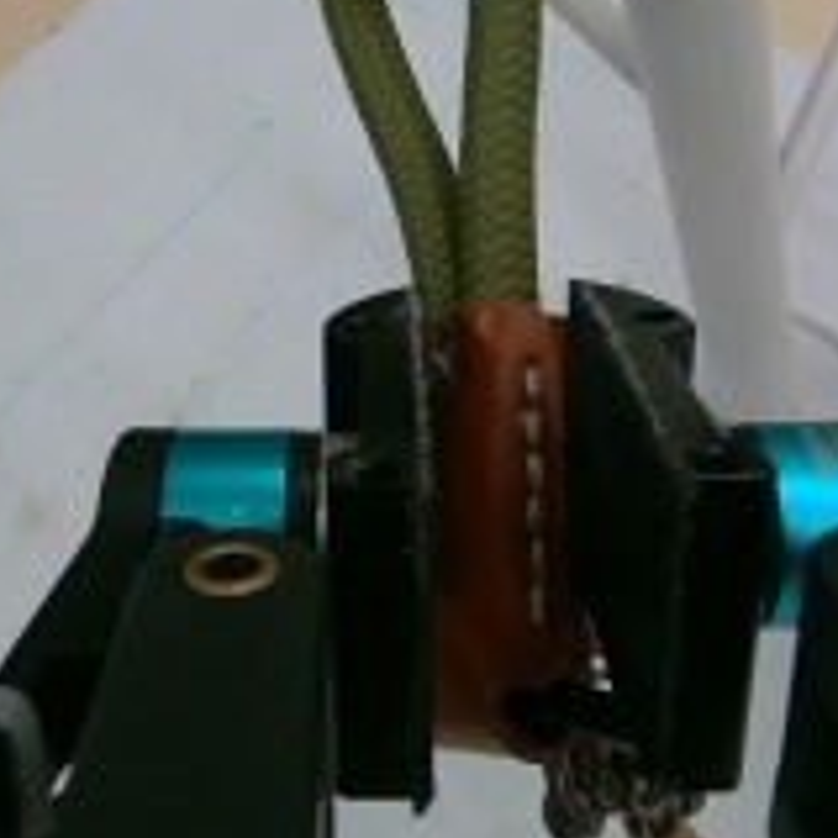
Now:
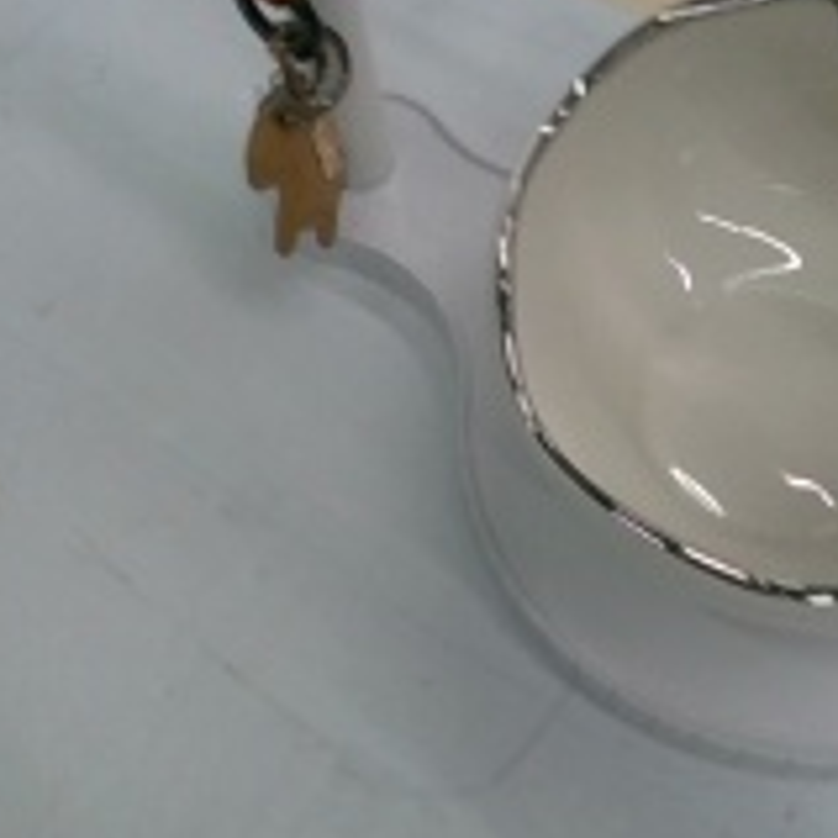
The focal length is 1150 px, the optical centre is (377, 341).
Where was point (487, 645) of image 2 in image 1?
out of view
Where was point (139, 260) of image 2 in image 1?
hidden
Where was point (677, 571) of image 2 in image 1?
out of view
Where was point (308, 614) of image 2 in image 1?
out of view
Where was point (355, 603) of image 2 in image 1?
out of view
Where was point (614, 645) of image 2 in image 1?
out of view
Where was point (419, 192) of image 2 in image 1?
hidden
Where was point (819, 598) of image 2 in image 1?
out of view
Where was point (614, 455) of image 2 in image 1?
out of view
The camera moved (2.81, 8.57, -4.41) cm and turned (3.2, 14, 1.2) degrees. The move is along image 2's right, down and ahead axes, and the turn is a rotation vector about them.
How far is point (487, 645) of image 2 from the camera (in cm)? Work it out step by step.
In image 1: out of view, so can't triangulate
Depth by eye ≈ 28.3 cm
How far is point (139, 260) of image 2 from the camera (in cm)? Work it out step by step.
In image 1: hidden, so can't triangulate
Depth by eye ≈ 35.6 cm
